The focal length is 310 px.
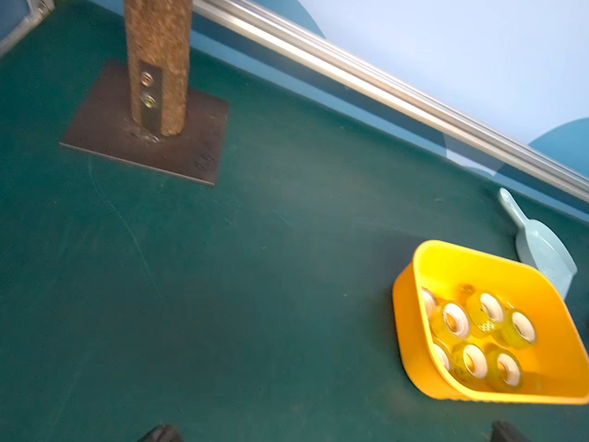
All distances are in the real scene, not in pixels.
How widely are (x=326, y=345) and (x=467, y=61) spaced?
17.99 inches

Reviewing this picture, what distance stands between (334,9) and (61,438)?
506 mm

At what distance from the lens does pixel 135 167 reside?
1.109ft

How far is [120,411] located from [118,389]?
0.56 inches

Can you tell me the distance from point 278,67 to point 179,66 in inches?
7.85

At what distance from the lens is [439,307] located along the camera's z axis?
34.3 cm

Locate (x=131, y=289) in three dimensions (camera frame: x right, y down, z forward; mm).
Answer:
(-132, 54, 276)

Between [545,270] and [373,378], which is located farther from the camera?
[545,270]

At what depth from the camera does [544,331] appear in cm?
35.8

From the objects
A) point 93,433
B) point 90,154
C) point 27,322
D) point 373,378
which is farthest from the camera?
point 90,154

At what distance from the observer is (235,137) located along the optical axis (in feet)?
1.318

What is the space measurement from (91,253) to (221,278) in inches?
4.10

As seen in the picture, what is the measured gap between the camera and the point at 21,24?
39.6 centimetres

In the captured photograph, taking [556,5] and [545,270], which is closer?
[556,5]

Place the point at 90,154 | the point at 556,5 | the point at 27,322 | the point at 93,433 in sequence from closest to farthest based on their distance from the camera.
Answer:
the point at 93,433 → the point at 27,322 → the point at 90,154 → the point at 556,5

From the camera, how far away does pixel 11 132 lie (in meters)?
0.321

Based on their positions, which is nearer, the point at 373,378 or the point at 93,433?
the point at 93,433

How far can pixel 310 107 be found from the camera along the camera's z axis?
0.485 meters

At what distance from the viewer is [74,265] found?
27.4cm

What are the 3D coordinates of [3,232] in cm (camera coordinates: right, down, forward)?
(-22.1, 0.9, 27.4)

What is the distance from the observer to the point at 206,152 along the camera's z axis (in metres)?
0.375

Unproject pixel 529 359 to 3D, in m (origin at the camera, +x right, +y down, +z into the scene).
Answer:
(0.303, 0.167, 0.355)

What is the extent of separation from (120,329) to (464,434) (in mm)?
333
